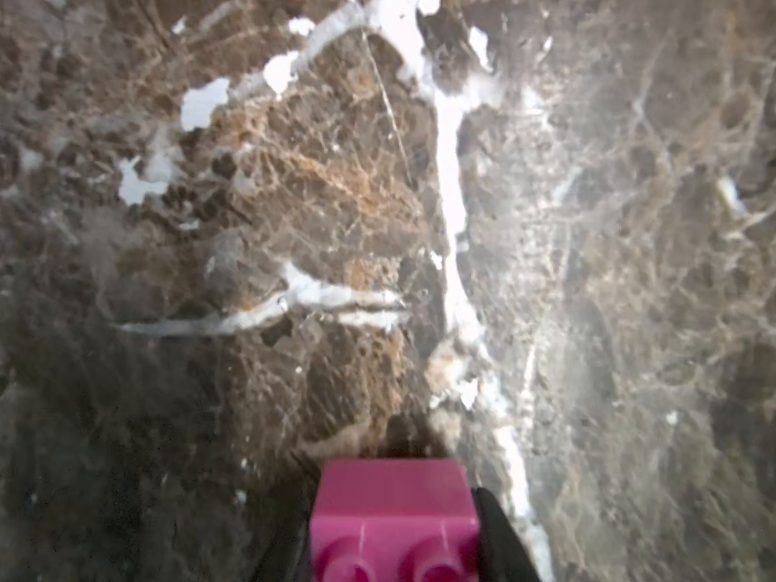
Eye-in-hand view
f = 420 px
- From the tips of the fingers, how far is it to the pink brick at (396, 548), in centimetres?
= 1.6
